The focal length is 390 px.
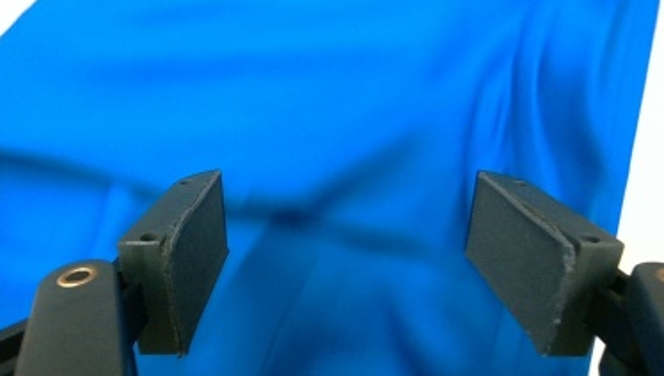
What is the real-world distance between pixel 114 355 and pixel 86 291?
0.02 metres

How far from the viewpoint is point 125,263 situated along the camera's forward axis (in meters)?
0.07

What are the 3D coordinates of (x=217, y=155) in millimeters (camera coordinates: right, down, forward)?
(-47, -13, 156)

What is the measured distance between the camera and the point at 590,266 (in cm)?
7.2

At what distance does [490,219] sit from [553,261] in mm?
24

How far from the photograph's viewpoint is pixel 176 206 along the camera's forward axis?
83 mm

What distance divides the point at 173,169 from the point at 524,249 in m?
0.13

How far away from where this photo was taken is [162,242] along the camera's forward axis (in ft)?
0.23

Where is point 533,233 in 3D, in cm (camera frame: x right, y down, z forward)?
(4.2, 1.0, 8.2)

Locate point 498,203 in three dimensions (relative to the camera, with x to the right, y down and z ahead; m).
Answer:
(0.040, 0.004, 0.096)

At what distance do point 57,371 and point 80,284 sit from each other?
20 millimetres

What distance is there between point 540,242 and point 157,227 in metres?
0.08

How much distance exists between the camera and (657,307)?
0.06 metres

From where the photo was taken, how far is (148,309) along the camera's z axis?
7.2 cm

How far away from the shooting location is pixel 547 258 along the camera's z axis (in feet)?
0.26

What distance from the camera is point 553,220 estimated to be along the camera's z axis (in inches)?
3.15

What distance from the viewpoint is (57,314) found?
5.7cm
